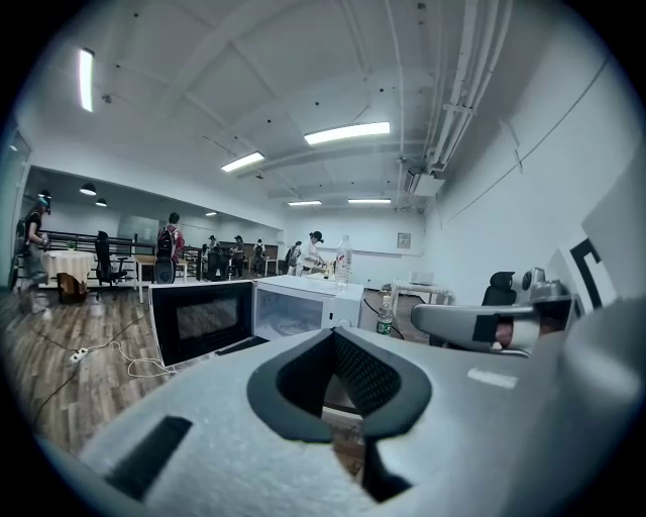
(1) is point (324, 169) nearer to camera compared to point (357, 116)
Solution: No.
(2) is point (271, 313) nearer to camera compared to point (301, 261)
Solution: Yes.
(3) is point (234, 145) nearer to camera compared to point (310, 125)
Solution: No.
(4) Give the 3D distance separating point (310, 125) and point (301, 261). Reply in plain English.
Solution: roughly 275 cm
